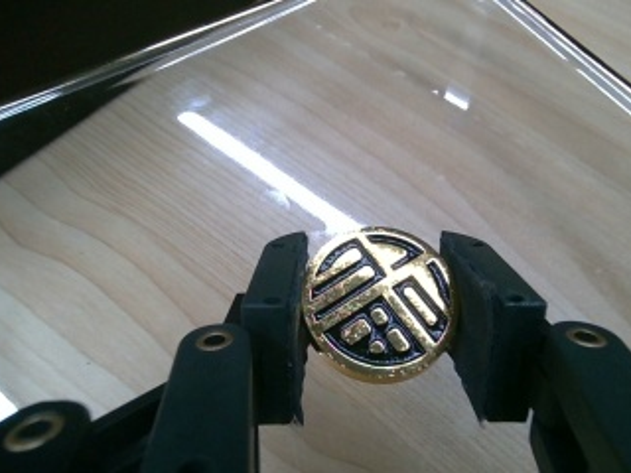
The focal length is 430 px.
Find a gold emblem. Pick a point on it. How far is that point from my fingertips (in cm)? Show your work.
Where the fingertips would meet: pixel (370, 261), depth ~ 11.2 cm
Gold emblem: pixel (379, 314), depth ~ 8.4 cm
Ahead = object depth - fingertip depth = 8.4 - 11.2 = -2.8 cm
Right of the fingertips ~ 0.0 cm
Down from the fingertips ~ 0.9 cm
Straight-line distance = sqrt(ahead**2 + right**2 + down**2) = sqrt((-2.8)**2 + 0.0**2 + 0.9**2) = 2.9 cm
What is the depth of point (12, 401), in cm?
13.8
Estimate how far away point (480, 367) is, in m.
0.076
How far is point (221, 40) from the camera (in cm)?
21.1
